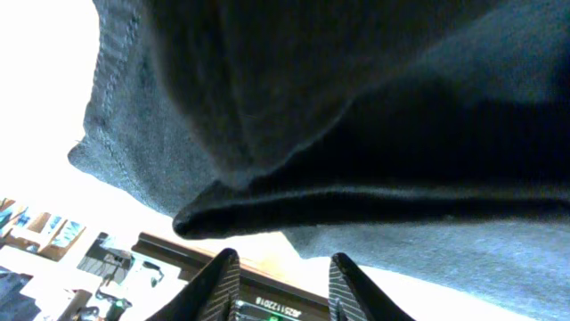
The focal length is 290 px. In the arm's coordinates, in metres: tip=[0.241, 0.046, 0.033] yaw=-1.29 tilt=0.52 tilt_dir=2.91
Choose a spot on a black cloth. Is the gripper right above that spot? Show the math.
Black cloth: pixel (349, 124)
Spot straight below the gripper: (312, 164)
Offset right in the image ~ 0.011 m
Offset up in the image ~ 0.044 m
Image right, in the arm's axes = (cos(yaw), sin(yaw)) = (cos(-1.29), sin(-1.29)) = (0.277, -0.961)
Image up, in the arm's axes = (-sin(yaw), cos(yaw)) = (0.961, 0.277)
Move = offset right * image right + offset up * image up = 0.011 * (0.277, -0.961) + 0.044 * (0.961, 0.277) = (0.045, 0.002) m
New position = tip + move = (0.241, 0.046) + (0.045, 0.002) = (0.286, 0.048) m
Distance to move = sqrt(0.045**2 + 0.002**2) = 0.045 m
Lined up (within 0.02 m)? 0.045 >= 0.02, so no
